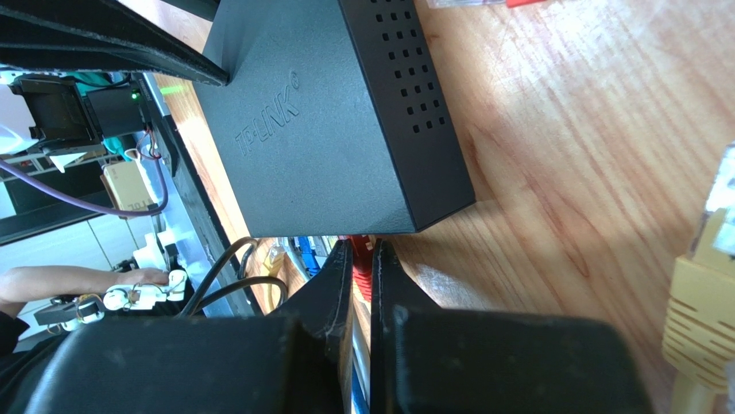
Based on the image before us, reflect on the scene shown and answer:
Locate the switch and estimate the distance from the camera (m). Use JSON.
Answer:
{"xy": [345, 172], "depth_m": 0.116}

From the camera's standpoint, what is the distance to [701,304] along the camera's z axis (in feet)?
0.230

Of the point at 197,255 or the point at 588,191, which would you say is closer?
the point at 588,191

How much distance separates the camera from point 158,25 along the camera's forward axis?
333 mm

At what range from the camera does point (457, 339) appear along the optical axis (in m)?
0.033

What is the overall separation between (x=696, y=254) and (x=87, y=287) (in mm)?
1195

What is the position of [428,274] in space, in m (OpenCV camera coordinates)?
(0.025, 0.026, 0.140)

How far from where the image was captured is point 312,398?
0.052 m

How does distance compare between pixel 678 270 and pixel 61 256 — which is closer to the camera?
pixel 678 270

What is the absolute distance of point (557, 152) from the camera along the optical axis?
0.277 feet

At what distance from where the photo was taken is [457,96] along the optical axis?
101mm

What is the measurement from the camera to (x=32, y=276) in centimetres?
91.2

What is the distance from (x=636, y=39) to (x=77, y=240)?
5.141 metres

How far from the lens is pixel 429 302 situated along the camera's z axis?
8.6 centimetres

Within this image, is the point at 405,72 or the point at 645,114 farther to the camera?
the point at 405,72

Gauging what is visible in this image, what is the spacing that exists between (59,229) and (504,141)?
509.3 centimetres

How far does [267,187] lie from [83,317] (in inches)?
37.20

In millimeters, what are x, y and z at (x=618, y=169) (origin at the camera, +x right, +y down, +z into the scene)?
(53, -7, 75)

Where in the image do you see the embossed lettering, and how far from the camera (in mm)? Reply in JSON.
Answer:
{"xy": [267, 127], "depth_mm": 151}
